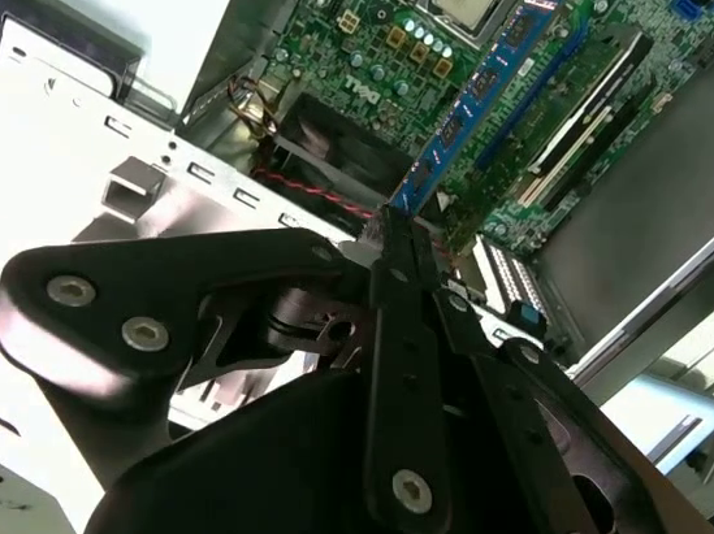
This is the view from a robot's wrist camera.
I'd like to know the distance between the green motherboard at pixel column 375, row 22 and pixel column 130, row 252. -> Roughly 293 millimetres.
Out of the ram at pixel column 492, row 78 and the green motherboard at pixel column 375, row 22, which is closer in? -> The ram.
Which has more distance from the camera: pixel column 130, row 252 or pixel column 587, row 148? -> Pixel column 587, row 148.
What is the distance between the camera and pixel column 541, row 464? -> Roughly 80 millimetres.
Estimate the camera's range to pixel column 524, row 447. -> Roughly 82 millimetres.
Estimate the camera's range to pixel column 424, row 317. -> Roughly 125 millimetres.
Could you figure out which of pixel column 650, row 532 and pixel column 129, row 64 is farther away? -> Pixel column 129, row 64.
